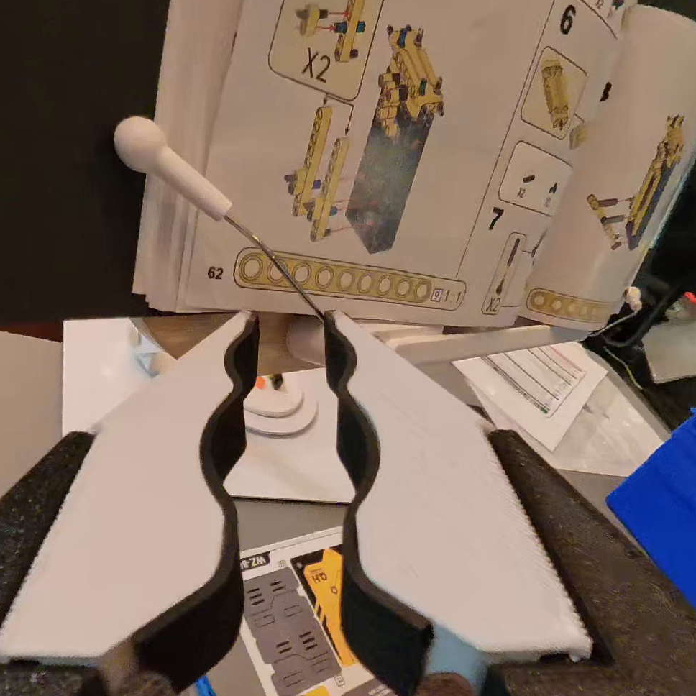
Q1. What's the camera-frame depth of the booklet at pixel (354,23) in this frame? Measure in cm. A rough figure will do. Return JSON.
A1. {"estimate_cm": 15}

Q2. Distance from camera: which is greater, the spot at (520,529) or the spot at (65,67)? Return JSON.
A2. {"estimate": "spot at (65,67)"}

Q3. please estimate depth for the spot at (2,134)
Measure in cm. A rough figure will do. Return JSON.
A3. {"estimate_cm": 10}

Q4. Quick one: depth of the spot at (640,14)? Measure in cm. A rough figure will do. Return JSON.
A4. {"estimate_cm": 23}

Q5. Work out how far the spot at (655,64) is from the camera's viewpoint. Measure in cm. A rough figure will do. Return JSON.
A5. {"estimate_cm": 24}

